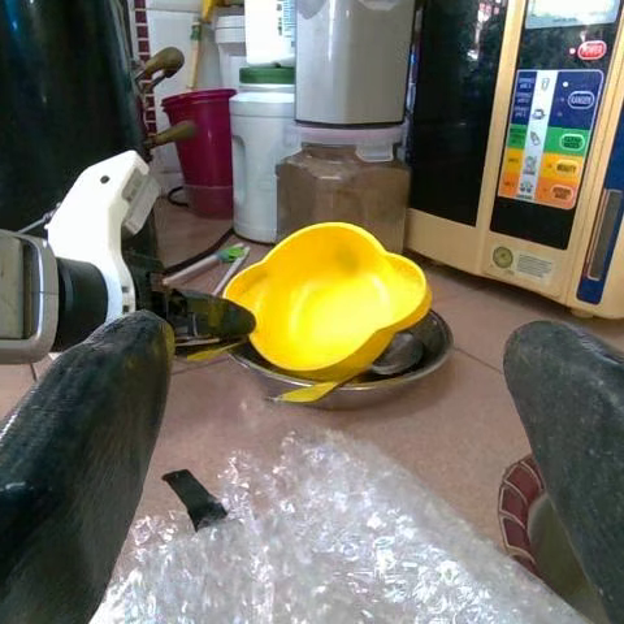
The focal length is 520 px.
Look at the bubble wrap at (333, 536). Is the shallow metal dish at (371, 389) farther from the camera than that, or closer?
1: farther
2: closer
-> 1
Please say whether the yellow bowl at (330, 298) is too wide for gripper fingers that open to 6 cm.
1: Yes
2: No
-> 1
to bring the bubble wrap at (333, 536) to the yellow bowl at (330, 298), closer to camera or farther from camera?
1: closer
2: farther
-> 2
The direction from the bubble wrap at (333, 536) to the shallow metal dish at (371, 389) in the image: down or up?
1: down
2: up
-> 2
In the image, should the yellow bowl at (330, 298) move up or down to reach the bubble wrap at (333, 536)?
1: up
2: down
-> 2
